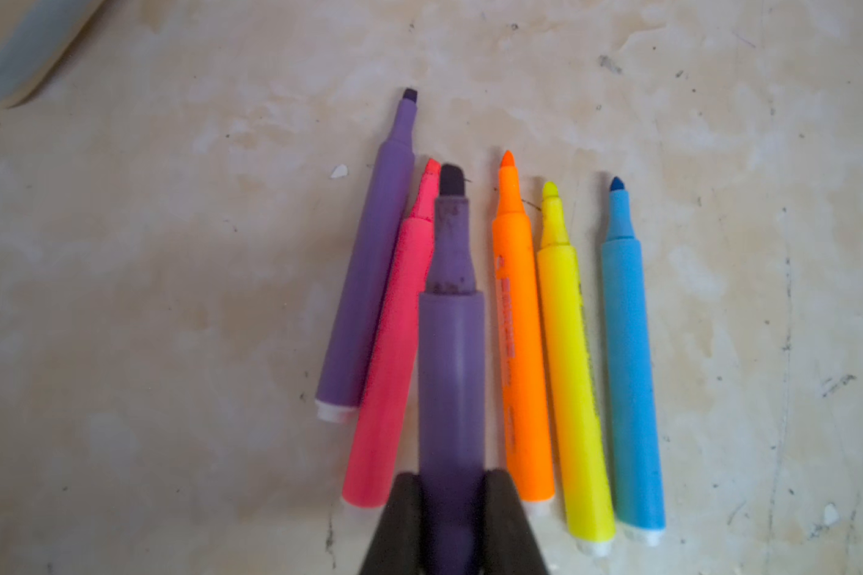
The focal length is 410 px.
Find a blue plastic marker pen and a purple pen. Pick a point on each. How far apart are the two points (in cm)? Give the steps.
Blue plastic marker pen: at (628, 346), depth ≈ 14.8 cm
Purple pen: at (355, 323), depth ≈ 14.4 cm
Difference across the image ≈ 9.7 cm
Depth difference = 14.8 - 14.4 = 0.4 cm
Total distance = √(difference across the image² + depth difference²) = √(9.7² + 0.4²) = 9.7 cm
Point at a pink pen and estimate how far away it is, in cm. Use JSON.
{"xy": [396, 344], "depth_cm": 14.4}
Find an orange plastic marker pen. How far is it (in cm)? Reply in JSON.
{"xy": [518, 313], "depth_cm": 14.8}
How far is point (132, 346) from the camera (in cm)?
15.3
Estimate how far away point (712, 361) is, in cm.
15.9
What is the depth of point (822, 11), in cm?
19.3
